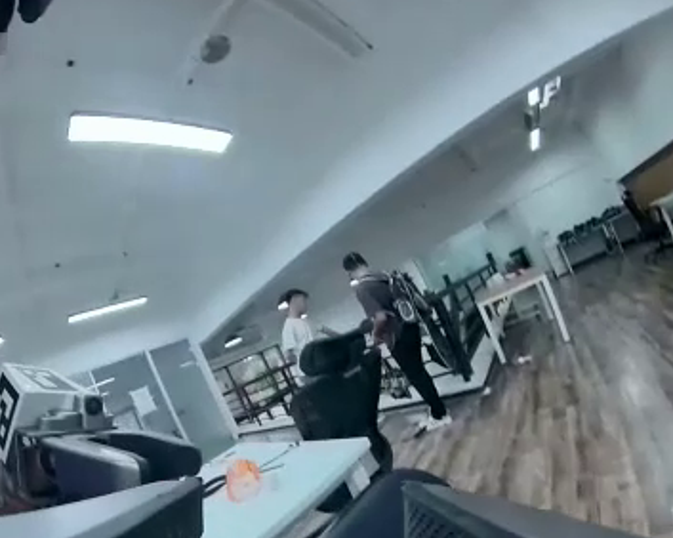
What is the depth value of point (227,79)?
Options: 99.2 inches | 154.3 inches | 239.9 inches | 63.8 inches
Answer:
99.2 inches
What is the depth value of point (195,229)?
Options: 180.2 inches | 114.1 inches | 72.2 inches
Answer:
180.2 inches
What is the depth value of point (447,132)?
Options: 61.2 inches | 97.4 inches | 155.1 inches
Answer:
97.4 inches
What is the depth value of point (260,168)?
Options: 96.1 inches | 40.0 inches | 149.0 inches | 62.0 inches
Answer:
149.0 inches
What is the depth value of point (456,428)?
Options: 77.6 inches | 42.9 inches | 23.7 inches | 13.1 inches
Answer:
77.6 inches
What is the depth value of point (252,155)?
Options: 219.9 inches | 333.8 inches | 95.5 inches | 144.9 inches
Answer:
144.9 inches
